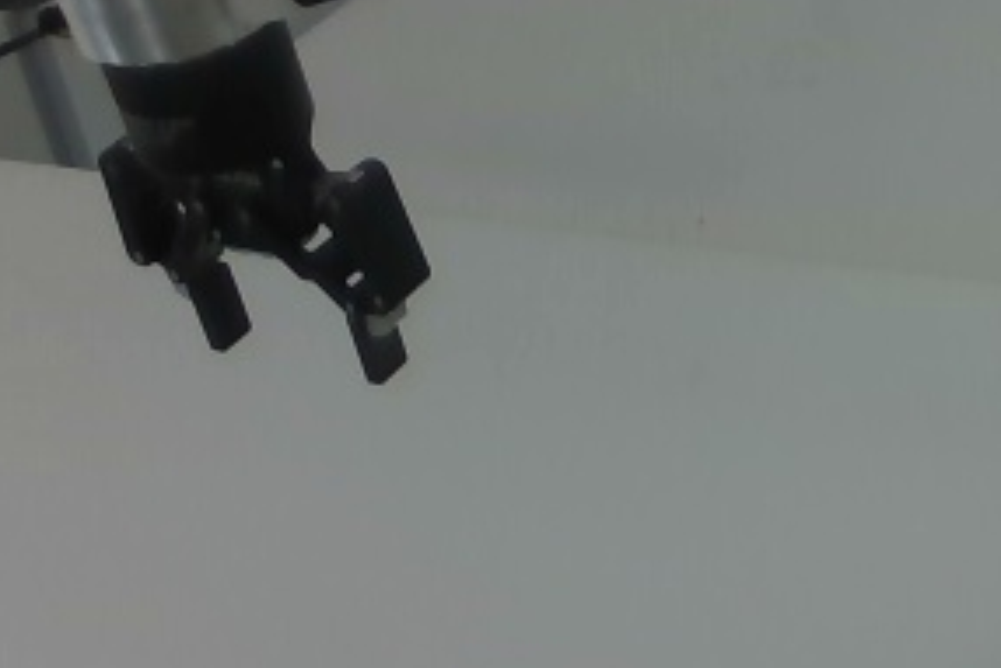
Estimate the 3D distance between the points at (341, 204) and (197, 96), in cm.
7.0
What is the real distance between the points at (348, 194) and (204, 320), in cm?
13.9
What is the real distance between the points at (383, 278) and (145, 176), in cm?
13.1
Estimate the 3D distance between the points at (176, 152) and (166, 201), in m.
0.10
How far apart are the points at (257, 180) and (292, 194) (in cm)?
1.7
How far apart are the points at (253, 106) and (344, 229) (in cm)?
6.1
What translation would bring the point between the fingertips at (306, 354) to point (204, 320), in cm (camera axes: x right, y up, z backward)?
-4.7, 1.6, -0.4
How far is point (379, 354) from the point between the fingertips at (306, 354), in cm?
5.4
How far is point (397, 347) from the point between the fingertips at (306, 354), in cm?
5.6
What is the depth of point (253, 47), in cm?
85.0
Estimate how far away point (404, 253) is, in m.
0.89
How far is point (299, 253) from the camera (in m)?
0.89
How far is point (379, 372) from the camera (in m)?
0.93
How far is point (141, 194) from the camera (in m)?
0.93
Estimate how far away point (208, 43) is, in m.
0.82
